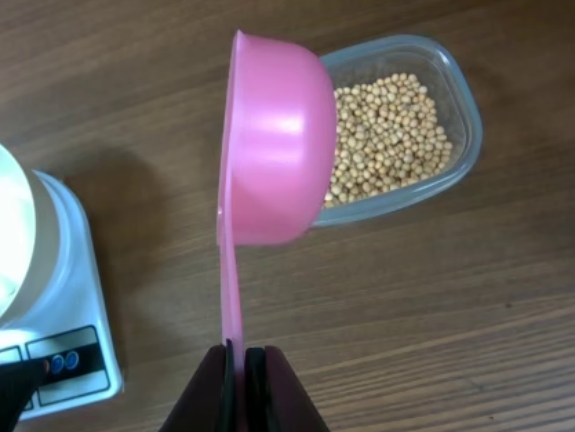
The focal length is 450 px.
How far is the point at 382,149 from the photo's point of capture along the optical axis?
1.135ft

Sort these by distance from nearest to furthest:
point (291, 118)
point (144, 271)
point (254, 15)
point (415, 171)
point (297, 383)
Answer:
1. point (297, 383)
2. point (291, 118)
3. point (415, 171)
4. point (144, 271)
5. point (254, 15)

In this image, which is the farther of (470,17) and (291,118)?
(470,17)

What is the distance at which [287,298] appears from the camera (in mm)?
375

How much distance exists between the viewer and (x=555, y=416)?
0.344 m

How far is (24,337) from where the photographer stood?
367 mm

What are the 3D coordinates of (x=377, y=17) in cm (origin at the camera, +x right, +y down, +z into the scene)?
(8.1, -18.1, 40.9)

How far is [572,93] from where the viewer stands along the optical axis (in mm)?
382

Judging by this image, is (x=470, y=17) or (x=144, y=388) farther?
(x=470, y=17)

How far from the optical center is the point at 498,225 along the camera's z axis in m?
0.370

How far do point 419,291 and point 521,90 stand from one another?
0.188m

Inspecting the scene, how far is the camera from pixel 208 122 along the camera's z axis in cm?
40.8

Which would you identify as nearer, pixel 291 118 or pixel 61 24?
pixel 291 118

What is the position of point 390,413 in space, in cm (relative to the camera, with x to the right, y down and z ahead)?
(7.8, 15.1, 35.4)

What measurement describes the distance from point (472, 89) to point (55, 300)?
1.305ft

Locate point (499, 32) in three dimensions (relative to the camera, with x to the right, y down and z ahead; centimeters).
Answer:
(18.2, -15.8, 39.6)

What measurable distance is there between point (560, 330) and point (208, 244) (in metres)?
0.280

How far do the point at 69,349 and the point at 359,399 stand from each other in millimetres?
241

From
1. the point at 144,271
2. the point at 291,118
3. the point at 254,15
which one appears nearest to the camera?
the point at 291,118

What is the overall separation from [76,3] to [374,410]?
48.1 cm

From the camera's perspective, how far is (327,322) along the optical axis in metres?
0.369

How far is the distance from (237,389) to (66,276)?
0.335 m

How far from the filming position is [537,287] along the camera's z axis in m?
0.360
